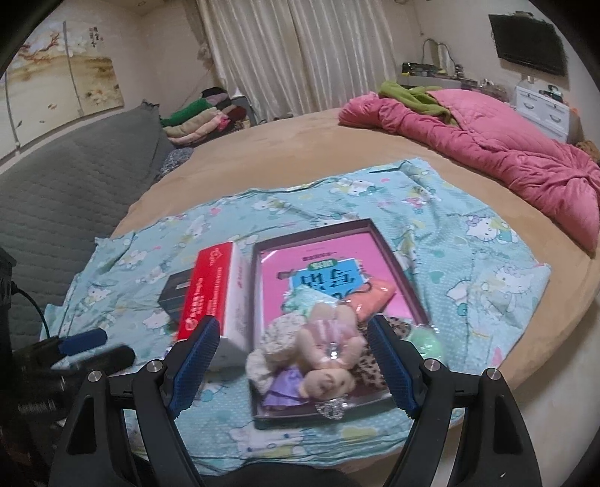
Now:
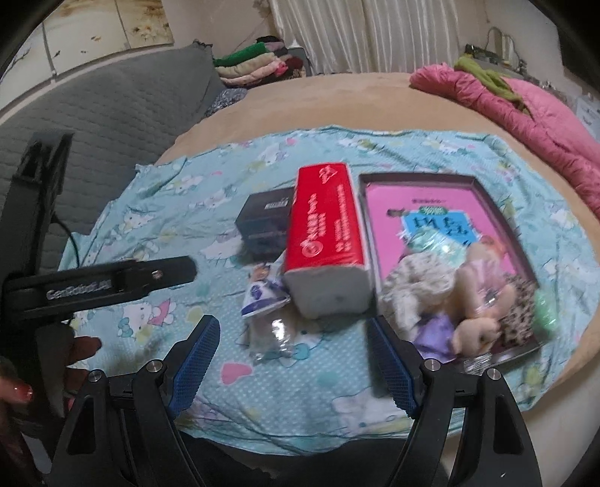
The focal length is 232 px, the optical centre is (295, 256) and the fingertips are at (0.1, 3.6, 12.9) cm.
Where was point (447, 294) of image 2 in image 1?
[290, 351]
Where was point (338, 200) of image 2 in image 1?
[215, 281]
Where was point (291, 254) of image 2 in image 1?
[181, 329]
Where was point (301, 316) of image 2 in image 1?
[207, 369]
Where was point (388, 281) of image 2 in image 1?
[262, 339]
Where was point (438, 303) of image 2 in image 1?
[286, 359]
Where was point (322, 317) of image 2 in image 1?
[223, 370]
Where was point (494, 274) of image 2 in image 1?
[336, 329]
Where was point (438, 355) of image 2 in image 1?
[290, 399]
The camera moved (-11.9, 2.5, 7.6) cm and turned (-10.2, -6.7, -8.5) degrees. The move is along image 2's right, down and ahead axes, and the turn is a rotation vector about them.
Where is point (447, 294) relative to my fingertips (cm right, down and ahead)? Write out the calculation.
Same point in image 1: (290, 351)
Lens distortion: too large to triangulate
Estimated depth ~ 15.7 cm
Right of the camera ~ 12.2 cm
Down from the camera ~ 3.1 cm
From the fingertips = (right, down, depth) - fingertips = (12.2, 3.1, 15.7) - (0.1, 3.6, 12.9) = (12.1, -0.5, 2.8) cm
Would the fingertips close on that exact spot? no
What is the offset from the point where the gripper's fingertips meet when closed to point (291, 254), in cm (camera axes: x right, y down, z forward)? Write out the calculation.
Same point in image 1: (181, 329)
Lens distortion: too large to triangulate
Estimated depth ~ 20.6 cm
Right of the camera = (x - centre x) * depth / focal length = (291 - 295) * 20.6 / 232 = -0.4 cm
Down from the camera = (y - centre y) * depth / focal length = (254 - 256) * 20.6 / 232 = -0.2 cm
From the fingertips = (right, down, depth) - fingertips = (-0.4, -0.2, 20.6) - (0.1, 3.6, 12.9) = (-0.5, -3.8, 7.7) cm
Would the fingertips close on that exact spot? no
